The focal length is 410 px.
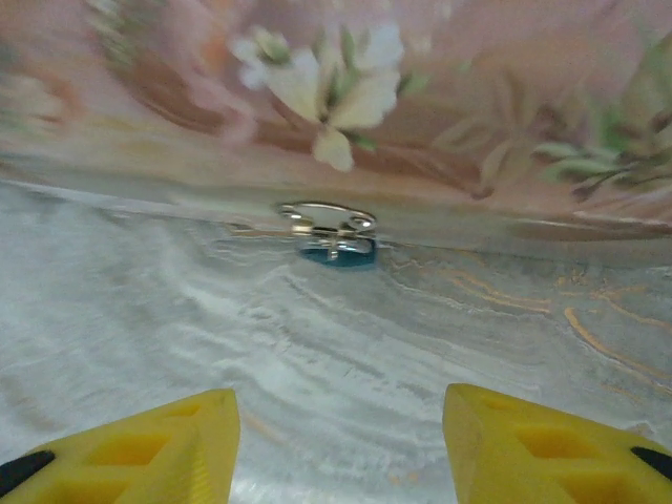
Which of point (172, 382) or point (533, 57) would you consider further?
point (172, 382)

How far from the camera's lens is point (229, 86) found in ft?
0.281

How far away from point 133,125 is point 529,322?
0.147 m

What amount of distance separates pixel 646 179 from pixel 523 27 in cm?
3.8

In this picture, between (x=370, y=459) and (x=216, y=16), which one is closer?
(x=216, y=16)

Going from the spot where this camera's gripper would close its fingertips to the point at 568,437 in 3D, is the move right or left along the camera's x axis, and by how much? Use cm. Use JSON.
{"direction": "right", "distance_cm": 3.9}

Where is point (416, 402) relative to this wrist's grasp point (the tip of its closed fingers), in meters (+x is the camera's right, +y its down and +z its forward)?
(0.029, 0.023, 0.065)

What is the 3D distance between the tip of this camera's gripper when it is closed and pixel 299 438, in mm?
79

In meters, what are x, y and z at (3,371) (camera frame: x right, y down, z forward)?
(-0.144, 0.051, 0.175)

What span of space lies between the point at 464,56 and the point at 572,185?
0.033 m

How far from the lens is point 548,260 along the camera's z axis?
158mm

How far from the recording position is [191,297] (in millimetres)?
170

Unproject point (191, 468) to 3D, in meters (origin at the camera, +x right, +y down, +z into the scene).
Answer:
(-0.024, 0.036, 0.067)

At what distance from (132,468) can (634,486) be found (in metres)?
0.072

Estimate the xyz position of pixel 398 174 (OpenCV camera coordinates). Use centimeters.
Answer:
(1.2, -1.5, 8.1)

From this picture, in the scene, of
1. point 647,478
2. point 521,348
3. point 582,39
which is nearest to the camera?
point 647,478

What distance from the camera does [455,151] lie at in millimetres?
80

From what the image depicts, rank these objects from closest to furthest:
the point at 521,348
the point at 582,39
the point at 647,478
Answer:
the point at 647,478 < the point at 582,39 < the point at 521,348

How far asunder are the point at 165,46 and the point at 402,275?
0.367 feet

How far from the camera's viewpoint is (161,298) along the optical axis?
17.1cm

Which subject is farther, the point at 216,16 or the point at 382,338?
the point at 382,338

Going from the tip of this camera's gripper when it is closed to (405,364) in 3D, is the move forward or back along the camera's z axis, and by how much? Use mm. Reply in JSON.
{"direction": "forward", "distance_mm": 66}

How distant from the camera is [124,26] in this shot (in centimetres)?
8.9

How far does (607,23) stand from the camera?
0.261ft

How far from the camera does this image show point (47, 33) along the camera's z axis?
3.56 inches

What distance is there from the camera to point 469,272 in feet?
0.527

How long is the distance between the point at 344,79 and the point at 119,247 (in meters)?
0.136
